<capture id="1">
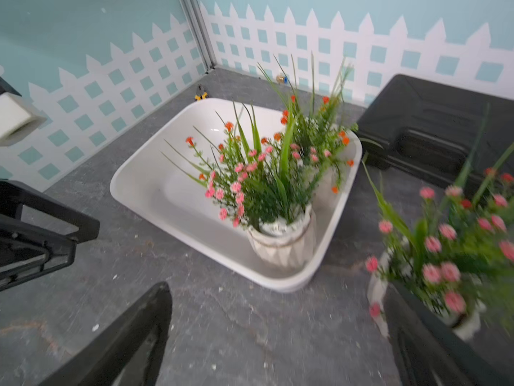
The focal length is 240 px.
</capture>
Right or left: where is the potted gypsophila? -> right
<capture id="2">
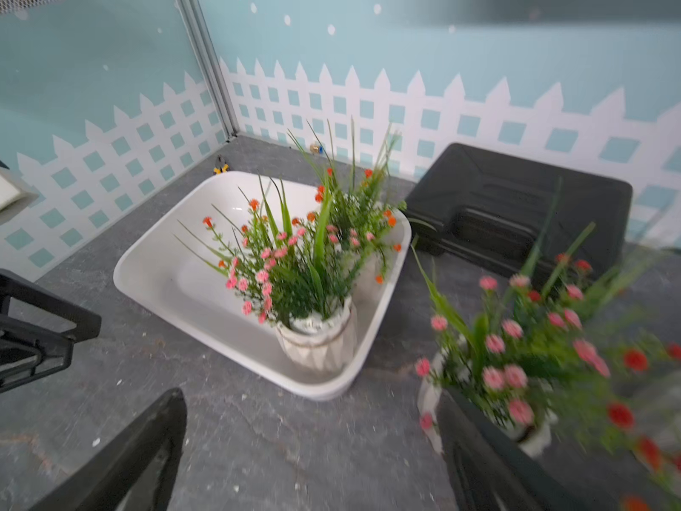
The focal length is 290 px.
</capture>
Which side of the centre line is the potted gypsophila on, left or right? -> right
